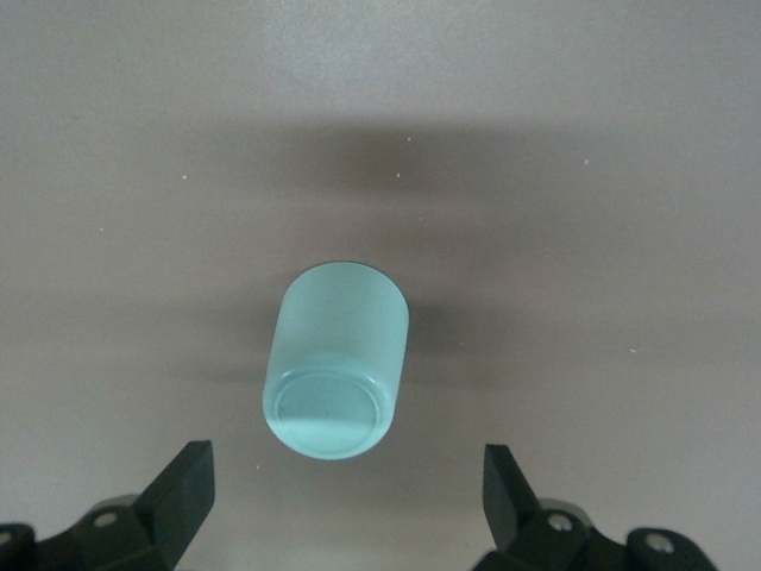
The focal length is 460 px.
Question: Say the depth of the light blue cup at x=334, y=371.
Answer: Approximately 18.6 cm

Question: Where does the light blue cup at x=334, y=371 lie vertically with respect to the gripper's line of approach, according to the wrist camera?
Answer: Up 2.3 cm

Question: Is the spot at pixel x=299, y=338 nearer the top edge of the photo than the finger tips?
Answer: Yes

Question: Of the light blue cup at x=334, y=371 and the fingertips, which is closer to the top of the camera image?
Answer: The light blue cup at x=334, y=371

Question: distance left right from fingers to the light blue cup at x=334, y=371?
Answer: Left 0.9 cm

